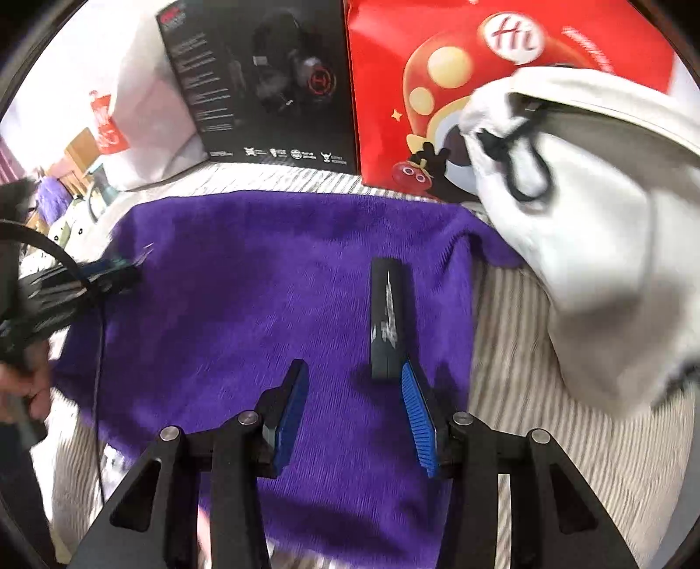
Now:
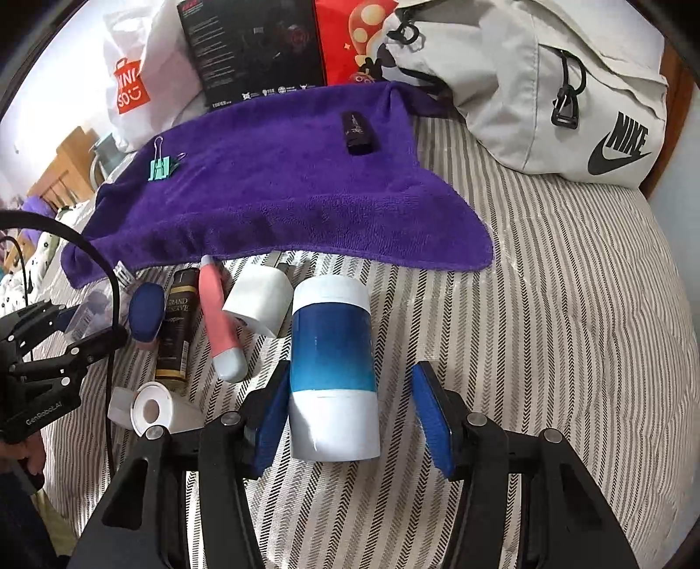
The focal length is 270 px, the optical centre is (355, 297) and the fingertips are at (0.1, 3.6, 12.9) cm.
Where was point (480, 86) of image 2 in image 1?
[600, 304]
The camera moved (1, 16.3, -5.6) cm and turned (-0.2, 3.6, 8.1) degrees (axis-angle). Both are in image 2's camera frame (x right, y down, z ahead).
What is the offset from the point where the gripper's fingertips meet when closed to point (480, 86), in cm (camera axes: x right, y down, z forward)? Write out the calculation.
Match in image 1: (600, 304)
Lens distortion: too large to triangulate
Depth ≈ 15.5 cm
Right of the camera ≈ 10.4 cm
Down from the camera ≈ -17.6 cm
Offset = (right, down, depth) − fingertips = (10.4, -17.6, 15.5) − (0.1, 3.6, 12.9) = (10.3, -21.2, 2.6) cm
Between the fingers? no
